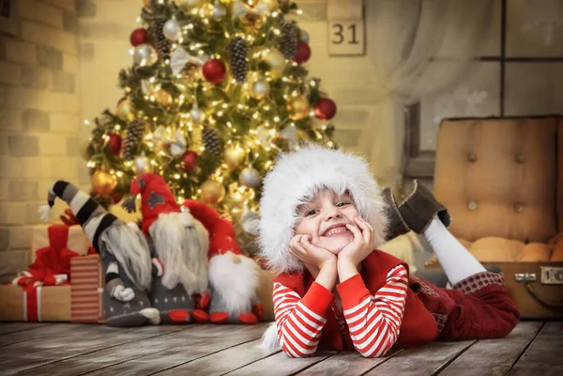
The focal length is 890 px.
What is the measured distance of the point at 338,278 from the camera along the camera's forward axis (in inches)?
84.7

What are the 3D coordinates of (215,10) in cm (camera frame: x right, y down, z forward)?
(-29, -77, 389)

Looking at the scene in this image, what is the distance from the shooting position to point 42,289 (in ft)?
10.9

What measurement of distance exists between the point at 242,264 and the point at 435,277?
0.69 metres

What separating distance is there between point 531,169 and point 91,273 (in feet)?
6.27

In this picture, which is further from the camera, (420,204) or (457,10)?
(457,10)

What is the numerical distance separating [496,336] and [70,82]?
10.0 feet

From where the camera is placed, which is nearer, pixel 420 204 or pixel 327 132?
pixel 420 204

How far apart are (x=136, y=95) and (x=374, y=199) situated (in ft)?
6.79

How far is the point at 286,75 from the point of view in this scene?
4.06 m

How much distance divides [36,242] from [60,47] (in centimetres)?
137

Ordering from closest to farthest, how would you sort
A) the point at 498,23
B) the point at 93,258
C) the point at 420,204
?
the point at 420,204, the point at 93,258, the point at 498,23

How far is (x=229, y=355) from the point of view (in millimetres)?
2305

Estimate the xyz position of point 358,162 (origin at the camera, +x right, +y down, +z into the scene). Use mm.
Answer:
(196, -65, 2250)

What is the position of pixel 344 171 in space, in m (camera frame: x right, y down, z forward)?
(0.16, -0.04, 2.19)

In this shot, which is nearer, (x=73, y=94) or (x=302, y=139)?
(x=302, y=139)

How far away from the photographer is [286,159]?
227 centimetres

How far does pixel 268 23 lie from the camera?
4004 millimetres

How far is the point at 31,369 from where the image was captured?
2123mm

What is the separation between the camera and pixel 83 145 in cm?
426

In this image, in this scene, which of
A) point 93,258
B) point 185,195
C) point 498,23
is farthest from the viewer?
point 498,23

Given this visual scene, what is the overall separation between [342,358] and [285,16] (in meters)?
3.10

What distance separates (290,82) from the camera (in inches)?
161
